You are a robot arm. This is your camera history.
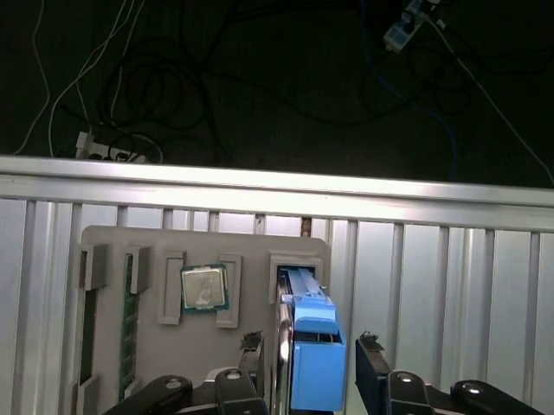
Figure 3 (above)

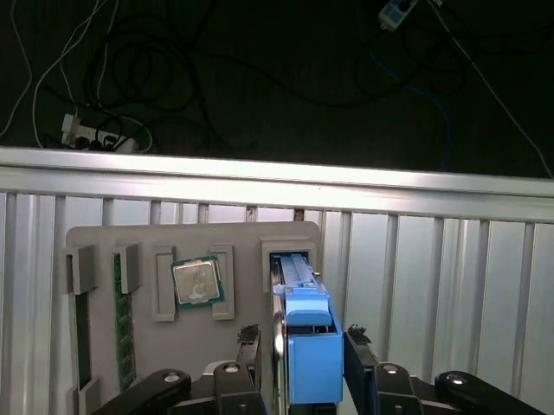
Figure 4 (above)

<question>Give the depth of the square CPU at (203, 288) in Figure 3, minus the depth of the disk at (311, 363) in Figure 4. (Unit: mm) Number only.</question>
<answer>142</answer>
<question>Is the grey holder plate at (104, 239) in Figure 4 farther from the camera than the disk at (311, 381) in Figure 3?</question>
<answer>yes</answer>
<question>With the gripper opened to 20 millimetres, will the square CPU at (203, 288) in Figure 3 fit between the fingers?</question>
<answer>no</answer>
